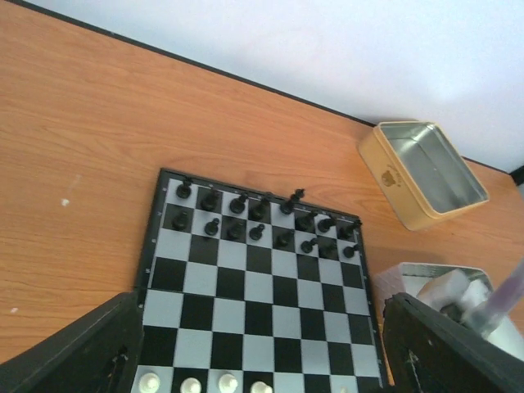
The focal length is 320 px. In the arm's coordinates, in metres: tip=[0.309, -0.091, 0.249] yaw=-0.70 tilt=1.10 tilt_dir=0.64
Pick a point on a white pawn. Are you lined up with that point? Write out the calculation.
White pawn: pixel (150, 381)
Going straight down, the gripper lands at: (150, 384)
Gap right in the picture ~ -0.004 m
Gap up in the picture ~ 0.000 m
Picture right, in the arm's axes = (cos(yaw), sin(yaw)) = (cos(-0.70), sin(-0.70)) = (0.765, -0.644)
Picture up, in the arm's axes = (-sin(yaw), cos(yaw)) = (0.644, 0.765)
Move = gap right * picture right + gap up * picture up = -0.004 * (0.765, -0.644) + 0.000 * (0.644, 0.765) = (-0.003, 0.003) m
Goal = tip + move = (0.309, -0.091) + (-0.003, 0.003) = (0.306, -0.088) m
Length of the move = sqrt((-0.003)**2 + 0.003**2) = 0.004 m
Lined up (within 0.02 m)? 0.004 < 0.02, so yes
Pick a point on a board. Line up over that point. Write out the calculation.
Board: pixel (281, 317)
Going straight down, the gripper lands at: (150, 384)
Gap right in the picture ~ 0.118 m
Gap up in the picture ~ 0.066 m
Picture right, in the arm's axes = (cos(yaw), sin(yaw)) = (cos(-0.70), sin(-0.70)) = (0.765, -0.644)
Picture up, in the arm's axes = (-sin(yaw), cos(yaw)) = (0.644, 0.765)
Move = gap right * picture right + gap up * picture up = 0.118 * (0.765, -0.644) + 0.066 * (0.644, 0.765) = (0.133, -0.026) m
Goal = tip + move = (0.309, -0.091) + (0.133, -0.026) = (0.442, -0.117) m
Length of the move = sqrt(0.133**2 + (-0.026)**2) = 0.136 m
Already lined up (within 0.02 m)? 0.136 >= 0.02, so no
